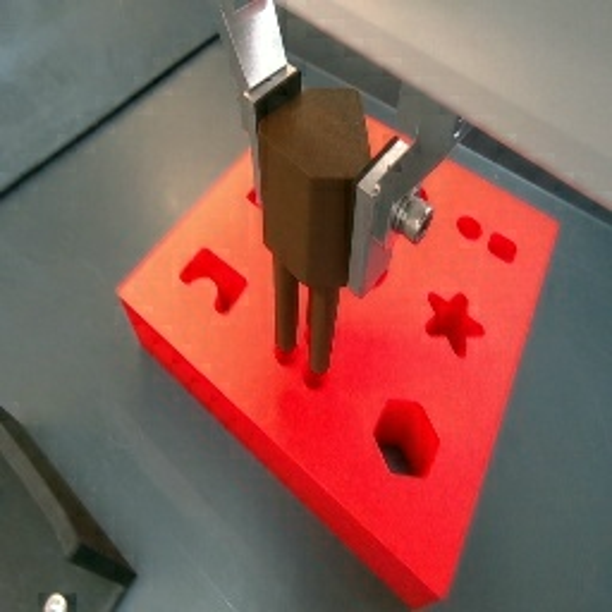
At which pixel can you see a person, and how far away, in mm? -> This photo doesn't show any person.
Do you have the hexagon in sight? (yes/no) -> Yes.
